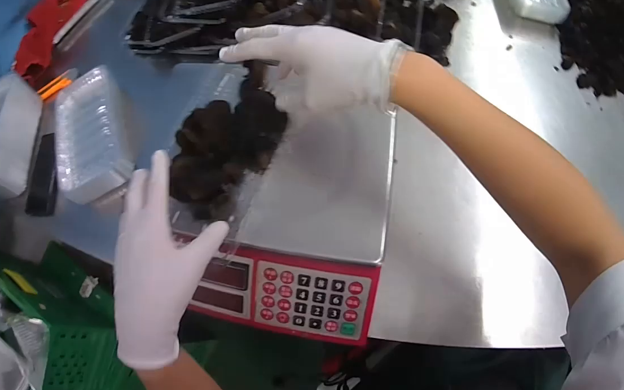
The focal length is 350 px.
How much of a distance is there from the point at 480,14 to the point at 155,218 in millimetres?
635

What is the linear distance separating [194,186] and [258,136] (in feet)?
0.309

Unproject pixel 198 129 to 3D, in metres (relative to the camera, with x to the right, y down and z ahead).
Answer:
(-0.116, -0.065, 0.336)

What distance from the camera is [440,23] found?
49.0 cm

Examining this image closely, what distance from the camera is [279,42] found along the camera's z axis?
0.844 feet

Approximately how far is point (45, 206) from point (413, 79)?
0.636 meters

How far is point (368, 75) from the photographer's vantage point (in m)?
0.235

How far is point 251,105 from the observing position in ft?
1.239

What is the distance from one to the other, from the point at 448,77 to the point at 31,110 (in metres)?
0.739

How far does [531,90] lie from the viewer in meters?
0.472

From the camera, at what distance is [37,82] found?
611 millimetres

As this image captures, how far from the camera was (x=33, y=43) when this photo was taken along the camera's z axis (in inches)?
23.73

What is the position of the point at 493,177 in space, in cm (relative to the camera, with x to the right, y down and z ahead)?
(13.6, -0.9, 23.4)

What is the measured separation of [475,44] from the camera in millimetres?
508

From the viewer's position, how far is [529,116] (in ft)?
1.476

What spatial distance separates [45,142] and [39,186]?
0.094 m

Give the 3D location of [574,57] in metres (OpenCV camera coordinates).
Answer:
(0.507, -0.243, 0.482)

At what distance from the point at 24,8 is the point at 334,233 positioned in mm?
943
